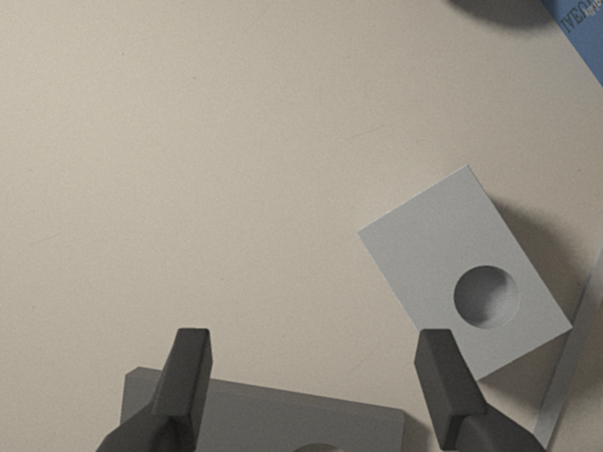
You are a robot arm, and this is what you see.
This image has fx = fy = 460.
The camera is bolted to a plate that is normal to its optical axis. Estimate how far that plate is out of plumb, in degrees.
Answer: 83°
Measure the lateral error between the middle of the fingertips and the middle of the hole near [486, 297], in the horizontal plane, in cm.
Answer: 7.3 cm
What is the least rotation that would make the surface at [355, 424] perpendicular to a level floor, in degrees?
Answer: 90°
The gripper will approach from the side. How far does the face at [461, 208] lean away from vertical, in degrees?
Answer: 90°
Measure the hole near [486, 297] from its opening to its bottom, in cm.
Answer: 2.0 cm
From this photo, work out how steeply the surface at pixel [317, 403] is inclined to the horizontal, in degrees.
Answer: 89°
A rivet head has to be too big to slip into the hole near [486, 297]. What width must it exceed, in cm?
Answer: 3.0 cm
